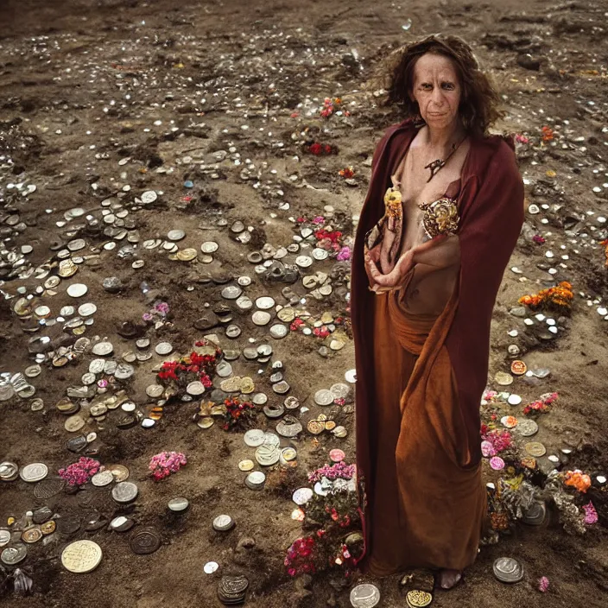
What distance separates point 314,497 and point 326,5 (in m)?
10.4

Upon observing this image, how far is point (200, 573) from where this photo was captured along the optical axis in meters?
4.38

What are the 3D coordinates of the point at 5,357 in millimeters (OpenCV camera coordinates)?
(-2819, 510, 6199)

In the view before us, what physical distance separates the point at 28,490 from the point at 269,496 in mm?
1855

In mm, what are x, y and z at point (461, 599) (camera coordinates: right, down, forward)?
(961, 1803, 4000)

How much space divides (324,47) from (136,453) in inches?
320

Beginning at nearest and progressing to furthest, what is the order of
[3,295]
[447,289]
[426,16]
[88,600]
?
[447,289], [88,600], [3,295], [426,16]

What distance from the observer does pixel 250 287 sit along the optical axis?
6.81 meters

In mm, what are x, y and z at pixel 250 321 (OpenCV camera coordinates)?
(-524, 175, 6469)

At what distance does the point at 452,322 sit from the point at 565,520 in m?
2.21

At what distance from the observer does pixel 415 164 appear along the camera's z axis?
124 inches

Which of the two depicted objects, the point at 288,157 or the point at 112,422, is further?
the point at 288,157

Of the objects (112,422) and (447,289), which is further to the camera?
(112,422)

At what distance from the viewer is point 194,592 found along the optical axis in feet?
14.0

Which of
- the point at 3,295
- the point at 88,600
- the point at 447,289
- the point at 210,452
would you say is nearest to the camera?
the point at 447,289

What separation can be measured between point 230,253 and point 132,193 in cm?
171

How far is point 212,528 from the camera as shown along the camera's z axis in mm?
4680

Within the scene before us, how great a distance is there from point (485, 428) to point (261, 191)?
4.14 metres

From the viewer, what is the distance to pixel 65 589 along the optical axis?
4324 millimetres

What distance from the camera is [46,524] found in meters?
4.73

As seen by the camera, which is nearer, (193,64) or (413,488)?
(413,488)

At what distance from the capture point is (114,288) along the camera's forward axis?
6.79 m

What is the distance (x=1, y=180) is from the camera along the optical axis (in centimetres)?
828
